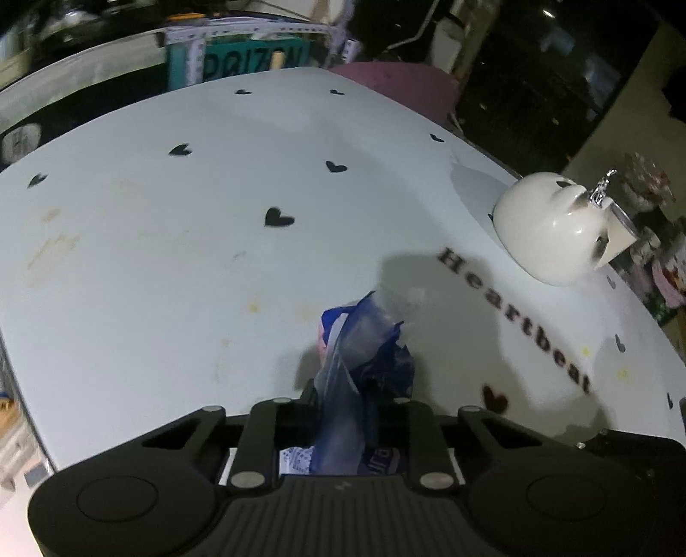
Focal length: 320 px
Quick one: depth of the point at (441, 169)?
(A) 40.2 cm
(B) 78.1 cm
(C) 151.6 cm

A

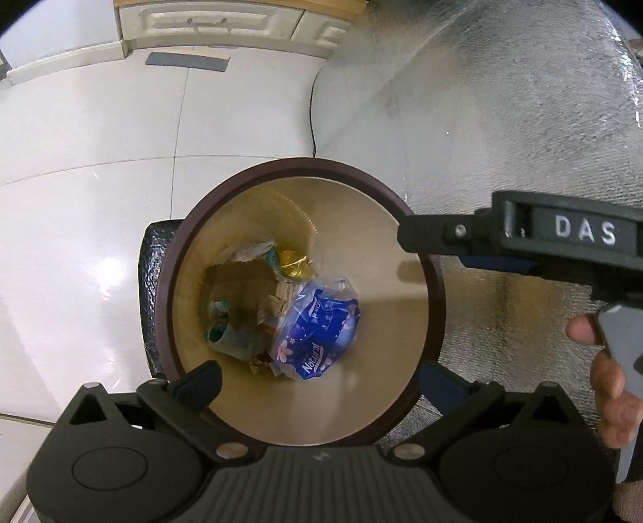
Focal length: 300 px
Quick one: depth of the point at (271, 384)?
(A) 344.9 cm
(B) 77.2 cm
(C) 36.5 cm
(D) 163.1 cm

C

